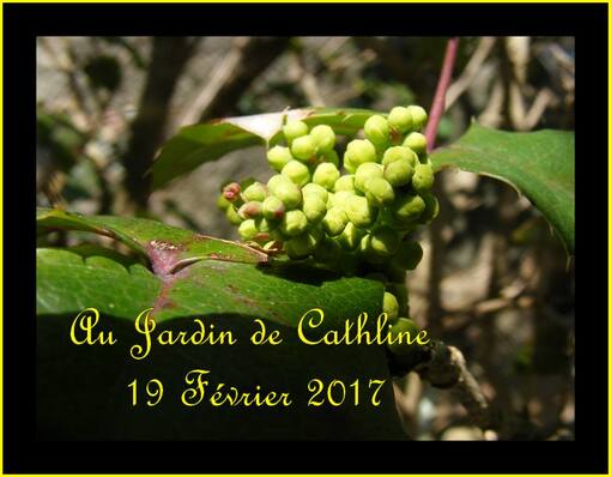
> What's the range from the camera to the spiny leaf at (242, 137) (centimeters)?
21.9 cm, roughly.
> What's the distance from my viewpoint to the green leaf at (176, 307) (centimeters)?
Estimated at 17.0 cm.
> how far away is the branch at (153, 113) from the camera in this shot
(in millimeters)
Approximately 361 mm.
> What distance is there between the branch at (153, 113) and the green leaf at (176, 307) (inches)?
That's roughly 7.9 in.
